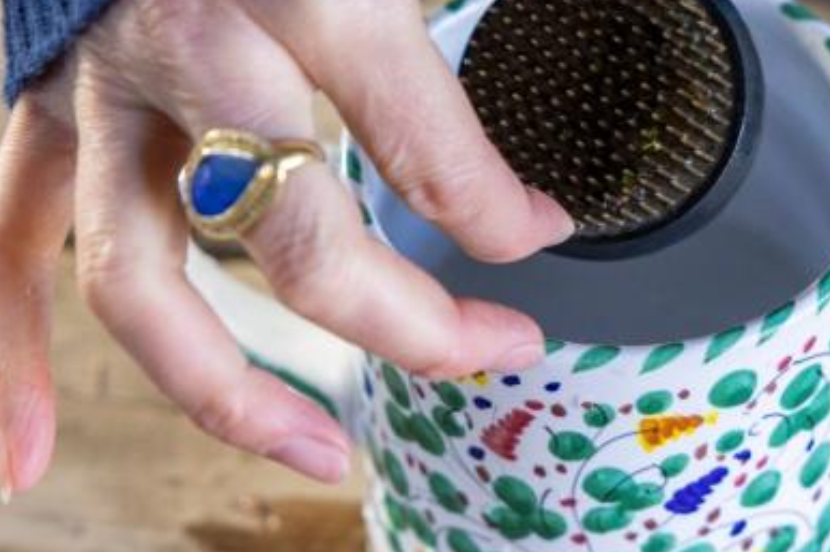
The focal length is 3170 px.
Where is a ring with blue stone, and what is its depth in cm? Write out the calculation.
Location: (237, 179)
Edge pixels: (185, 211), (315, 140)
Size in the image = sqrt((315 - 185)^2 + (211 - 140)^2) = 148 px
True size ≈ 2.1 cm
Distance from the camera = focal length * true size / size in the image = 3170 * 2.1 / 148 = 45.0 cm
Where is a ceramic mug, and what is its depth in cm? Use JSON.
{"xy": [687, 409], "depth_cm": 48.4}
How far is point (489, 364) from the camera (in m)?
0.471
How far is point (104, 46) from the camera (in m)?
0.477
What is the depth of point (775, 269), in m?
0.564
